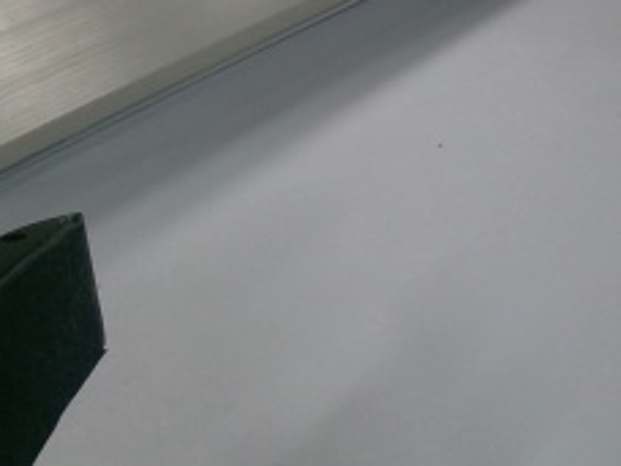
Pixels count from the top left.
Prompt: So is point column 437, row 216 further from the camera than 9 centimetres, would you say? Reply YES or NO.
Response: YES.

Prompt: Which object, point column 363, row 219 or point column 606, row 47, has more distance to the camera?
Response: Point column 606, row 47.

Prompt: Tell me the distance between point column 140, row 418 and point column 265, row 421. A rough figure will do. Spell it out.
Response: Three centimetres.

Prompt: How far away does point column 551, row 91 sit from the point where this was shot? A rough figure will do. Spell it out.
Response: Twenty-five centimetres.

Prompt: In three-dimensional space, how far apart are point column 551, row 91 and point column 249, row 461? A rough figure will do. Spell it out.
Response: Nineteen centimetres.

